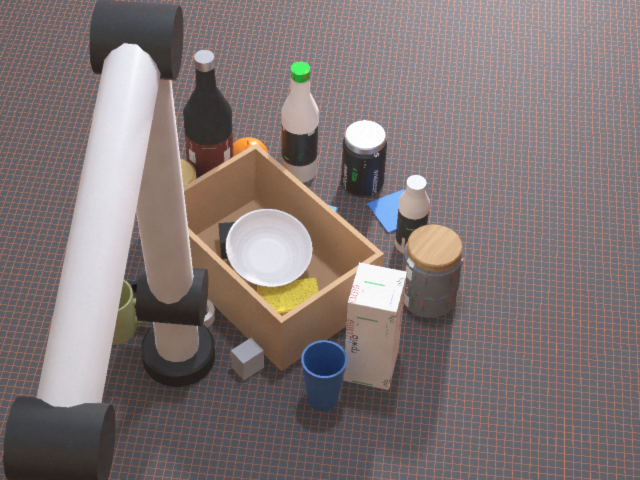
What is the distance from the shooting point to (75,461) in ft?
4.251

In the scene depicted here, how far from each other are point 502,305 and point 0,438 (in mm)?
784

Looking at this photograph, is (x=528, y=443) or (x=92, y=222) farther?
(x=528, y=443)

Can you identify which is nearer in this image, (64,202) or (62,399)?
(62,399)

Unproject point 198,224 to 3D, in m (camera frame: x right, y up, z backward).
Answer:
(-0.195, 0.025, -2.214)

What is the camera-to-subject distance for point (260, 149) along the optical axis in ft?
7.197

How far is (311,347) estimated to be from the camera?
77.78 inches

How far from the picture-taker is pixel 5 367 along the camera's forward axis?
6.750 ft

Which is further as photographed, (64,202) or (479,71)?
(479,71)

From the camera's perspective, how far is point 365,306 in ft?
6.254

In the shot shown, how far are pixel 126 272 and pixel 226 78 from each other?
1.544ft

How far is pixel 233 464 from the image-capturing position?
6.422 ft

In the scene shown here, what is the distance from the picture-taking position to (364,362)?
2006mm

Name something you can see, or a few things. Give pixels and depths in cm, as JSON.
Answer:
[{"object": "bottle", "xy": [300, 126], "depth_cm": 221.0}, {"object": "block", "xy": [247, 358], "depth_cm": 202.4}]

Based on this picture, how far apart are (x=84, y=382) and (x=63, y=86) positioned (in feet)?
3.974

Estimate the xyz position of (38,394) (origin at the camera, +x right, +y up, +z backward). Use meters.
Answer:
(-0.273, -0.150, -1.340)

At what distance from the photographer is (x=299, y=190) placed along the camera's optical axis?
7.053 ft

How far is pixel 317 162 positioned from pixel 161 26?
871 mm
